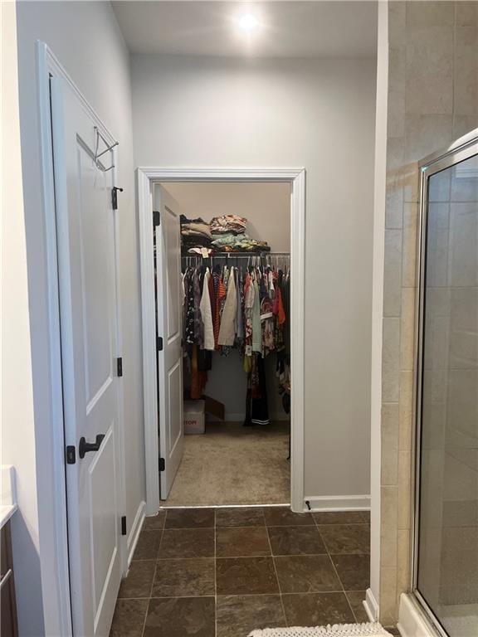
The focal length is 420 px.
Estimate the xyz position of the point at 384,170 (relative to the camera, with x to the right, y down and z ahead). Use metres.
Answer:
(0.57, -0.58, 1.63)

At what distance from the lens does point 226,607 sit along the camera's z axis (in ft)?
6.09

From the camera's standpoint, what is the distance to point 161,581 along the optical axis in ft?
6.61

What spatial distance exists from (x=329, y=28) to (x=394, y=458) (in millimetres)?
2124

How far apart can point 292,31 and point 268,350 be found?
242cm

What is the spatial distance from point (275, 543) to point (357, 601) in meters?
0.54

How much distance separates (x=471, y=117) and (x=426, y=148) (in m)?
0.22

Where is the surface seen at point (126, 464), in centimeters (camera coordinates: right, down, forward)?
(-58, 75, 214)

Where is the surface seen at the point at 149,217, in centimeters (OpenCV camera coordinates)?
(-53, -60, 246)

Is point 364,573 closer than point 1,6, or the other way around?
point 1,6

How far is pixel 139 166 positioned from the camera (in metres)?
2.43

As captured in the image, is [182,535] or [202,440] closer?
[182,535]

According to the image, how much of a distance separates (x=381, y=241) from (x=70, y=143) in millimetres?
1174

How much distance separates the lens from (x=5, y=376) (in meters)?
1.04

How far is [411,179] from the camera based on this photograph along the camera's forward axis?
5.34 feet

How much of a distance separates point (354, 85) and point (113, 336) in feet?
6.66

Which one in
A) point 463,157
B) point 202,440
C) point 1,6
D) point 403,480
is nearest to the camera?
point 1,6

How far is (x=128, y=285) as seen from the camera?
222cm

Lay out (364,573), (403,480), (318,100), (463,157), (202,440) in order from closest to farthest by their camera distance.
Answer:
(463,157)
(403,480)
(364,573)
(318,100)
(202,440)

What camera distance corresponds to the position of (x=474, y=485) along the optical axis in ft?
5.01

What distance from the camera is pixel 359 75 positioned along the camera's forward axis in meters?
2.47

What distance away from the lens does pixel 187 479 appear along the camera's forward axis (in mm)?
3078

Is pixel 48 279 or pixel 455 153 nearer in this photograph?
pixel 48 279
